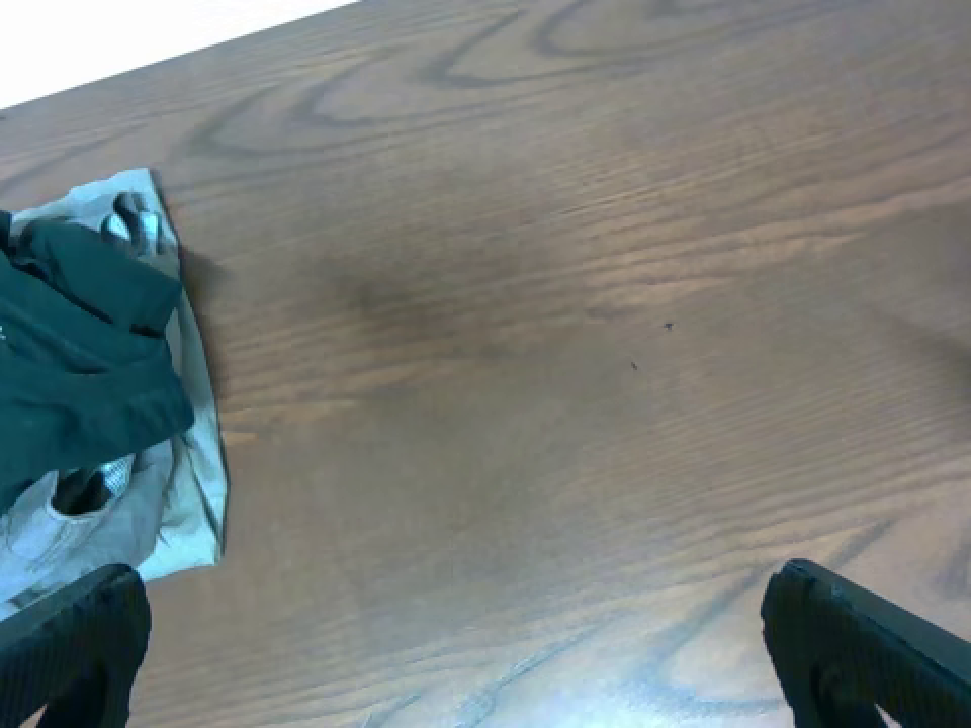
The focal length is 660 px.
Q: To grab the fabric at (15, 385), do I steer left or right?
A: Left
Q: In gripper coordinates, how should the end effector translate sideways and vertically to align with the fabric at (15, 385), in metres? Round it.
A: Left 0.24 metres, down 0.09 metres
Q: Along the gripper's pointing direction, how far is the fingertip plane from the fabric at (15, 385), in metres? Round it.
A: 0.24 metres
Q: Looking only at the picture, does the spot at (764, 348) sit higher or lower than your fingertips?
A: Higher
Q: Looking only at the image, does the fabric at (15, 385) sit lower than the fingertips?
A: No
